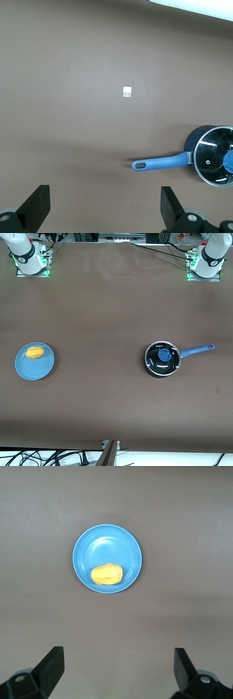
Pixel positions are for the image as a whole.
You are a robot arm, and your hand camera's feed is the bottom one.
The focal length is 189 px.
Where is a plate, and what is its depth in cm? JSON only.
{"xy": [108, 546], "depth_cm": 55.2}
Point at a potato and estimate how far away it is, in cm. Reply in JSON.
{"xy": [107, 574], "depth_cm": 52.1}
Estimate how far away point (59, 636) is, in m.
0.600
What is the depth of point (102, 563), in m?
0.560
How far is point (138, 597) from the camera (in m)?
0.586
